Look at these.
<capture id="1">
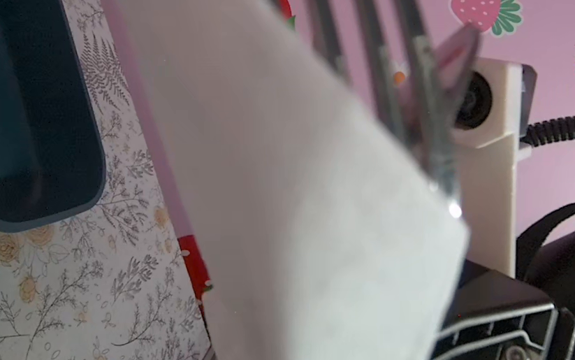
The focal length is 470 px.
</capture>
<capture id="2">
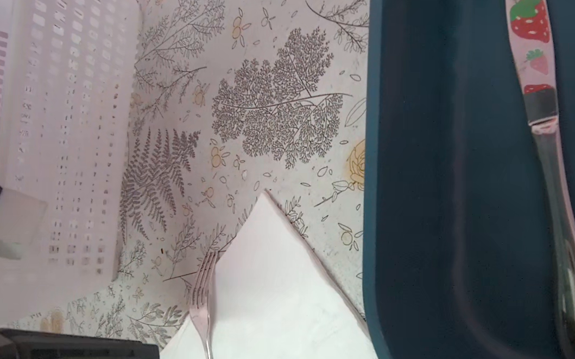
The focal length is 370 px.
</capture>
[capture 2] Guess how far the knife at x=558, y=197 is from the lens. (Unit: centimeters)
13.6 cm
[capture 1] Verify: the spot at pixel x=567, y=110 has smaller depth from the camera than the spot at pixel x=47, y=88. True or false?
false
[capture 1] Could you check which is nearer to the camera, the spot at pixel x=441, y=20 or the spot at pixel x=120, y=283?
the spot at pixel x=120, y=283
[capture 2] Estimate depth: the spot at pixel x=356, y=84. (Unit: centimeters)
22.4 cm
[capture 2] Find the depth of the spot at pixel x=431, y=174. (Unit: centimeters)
15.8 cm
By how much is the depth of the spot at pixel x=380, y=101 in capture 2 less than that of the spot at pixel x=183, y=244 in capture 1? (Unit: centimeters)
60.1 cm
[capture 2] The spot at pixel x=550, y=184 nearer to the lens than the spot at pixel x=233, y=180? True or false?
true
